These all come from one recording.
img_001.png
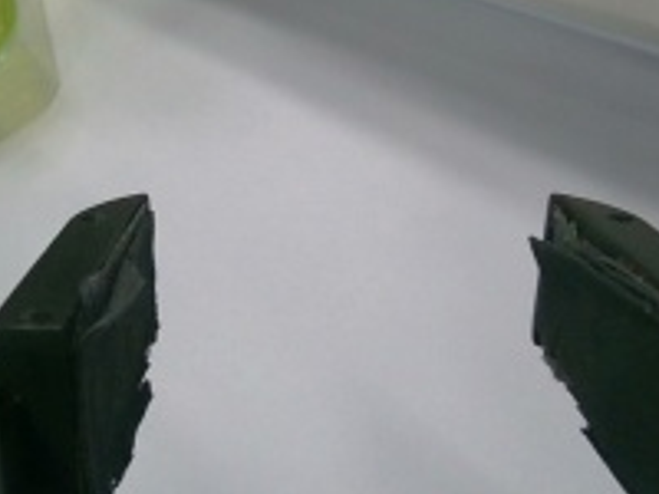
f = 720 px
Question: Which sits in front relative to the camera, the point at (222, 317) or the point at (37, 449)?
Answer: Should be the point at (37, 449).

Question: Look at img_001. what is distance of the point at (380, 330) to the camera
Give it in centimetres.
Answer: Looks like 23.4 cm.

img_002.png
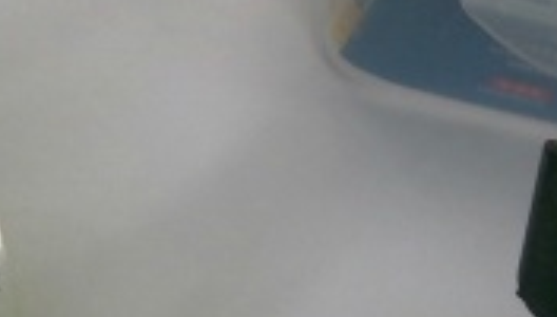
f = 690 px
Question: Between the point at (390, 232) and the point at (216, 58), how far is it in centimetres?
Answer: My estimate is 7.3 cm.

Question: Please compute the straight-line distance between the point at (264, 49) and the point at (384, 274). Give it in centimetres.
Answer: approx 7.9 cm

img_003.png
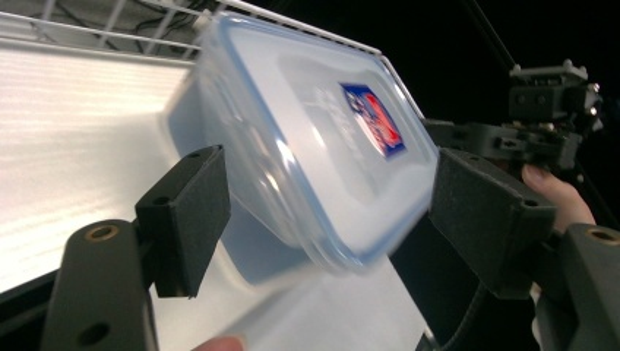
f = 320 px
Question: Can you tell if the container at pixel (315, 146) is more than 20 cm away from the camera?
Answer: No.

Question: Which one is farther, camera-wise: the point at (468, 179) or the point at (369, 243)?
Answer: The point at (369, 243) is more distant.

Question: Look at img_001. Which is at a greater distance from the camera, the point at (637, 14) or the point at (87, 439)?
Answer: I think the point at (637, 14).

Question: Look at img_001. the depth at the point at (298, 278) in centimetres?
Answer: It's roughly 25.7 cm from the lens.

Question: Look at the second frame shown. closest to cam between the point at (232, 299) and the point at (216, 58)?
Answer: the point at (232, 299)

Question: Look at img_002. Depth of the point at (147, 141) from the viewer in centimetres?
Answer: Close to 18.8 cm.

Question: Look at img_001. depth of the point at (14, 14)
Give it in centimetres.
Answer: Close to 34.1 cm.

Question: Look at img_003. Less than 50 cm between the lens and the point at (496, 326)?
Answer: No.

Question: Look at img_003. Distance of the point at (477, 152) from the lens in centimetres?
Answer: 23.3 cm.

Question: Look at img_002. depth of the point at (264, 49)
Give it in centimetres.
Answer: 21.7 cm or so.

